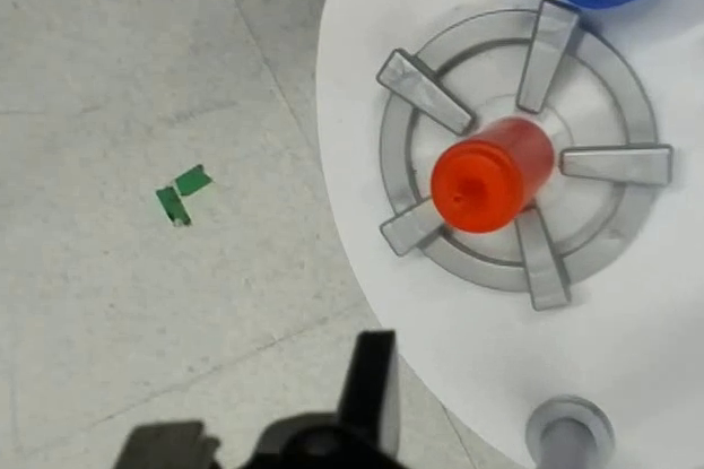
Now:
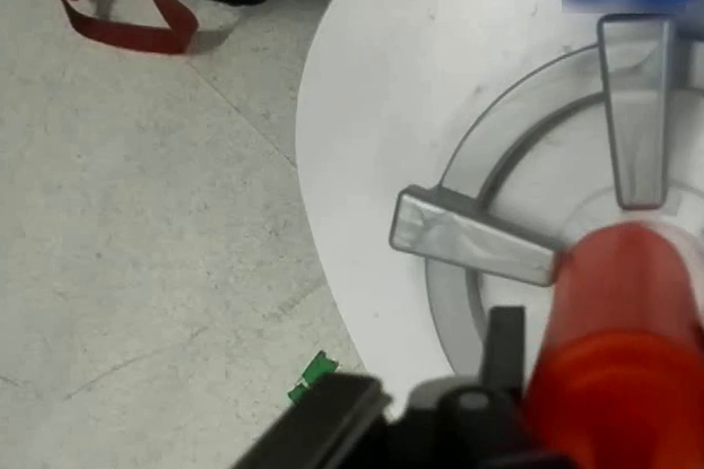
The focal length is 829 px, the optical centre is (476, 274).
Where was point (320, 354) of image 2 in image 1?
[198, 167]
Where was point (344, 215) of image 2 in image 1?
[343, 51]
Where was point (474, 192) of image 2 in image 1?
[434, 67]
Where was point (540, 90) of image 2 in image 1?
[494, 24]
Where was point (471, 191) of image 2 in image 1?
[433, 66]
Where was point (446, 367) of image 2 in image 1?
[377, 169]
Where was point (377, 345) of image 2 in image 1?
[331, 143]
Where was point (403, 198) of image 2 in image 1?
[395, 54]
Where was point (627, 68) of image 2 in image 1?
[547, 31]
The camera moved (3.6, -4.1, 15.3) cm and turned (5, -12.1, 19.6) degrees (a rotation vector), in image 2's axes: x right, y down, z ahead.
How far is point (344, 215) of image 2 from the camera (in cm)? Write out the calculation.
Match in image 1: (343, 51)
Lens distortion: small
Without the rotation = (343, 51) rotated by (-5, 12.1, -19.6) degrees = (464, 155)
Disparity in x = 464 − 344 = 120 px
Pixels from centre = 464 − 476 = -12 px
Depth = (focal length × move right − pixels from centre × move ahead) / disparity = (829 × 3.6 − (-12) × 15.3) / 120 = (2984.4 − (-183.6)) / 120 = 3168 / 120 = 26.4 cm
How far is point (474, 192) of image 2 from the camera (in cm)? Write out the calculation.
Match in image 1: (434, 67)
Lens distortion: small
Without the rotation = (434, 67) rotated by (-5, 12.1, -19.6) degrees = (552, 137)
Disparity in x = 552 − 474 = 78 px
Pixels from centre = 552 − 476 = 76 px
Depth = (focal length × move right − pixels from centre × move ahead) / disparity = (829 × 3.6 − 76 × 15.3) / 78 = (2984.4 − 1162.8) / 78 = 1821.6 / 78 = 23.4 cm
